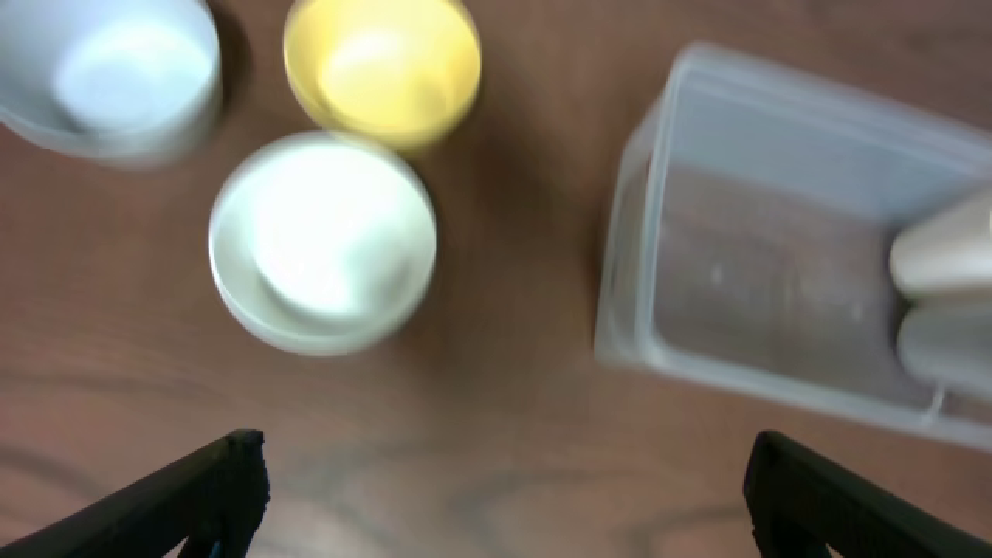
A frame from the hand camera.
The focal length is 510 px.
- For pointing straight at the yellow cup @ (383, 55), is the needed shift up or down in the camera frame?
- Up.
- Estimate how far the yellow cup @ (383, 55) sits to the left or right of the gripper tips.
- 8.2 cm to the left.
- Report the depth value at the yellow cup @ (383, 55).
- 35.6 cm.
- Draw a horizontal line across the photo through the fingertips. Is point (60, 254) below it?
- No.
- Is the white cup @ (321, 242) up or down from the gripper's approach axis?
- Down.
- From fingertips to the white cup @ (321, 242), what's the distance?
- 25.6 cm.
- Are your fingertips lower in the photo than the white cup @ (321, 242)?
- Yes.
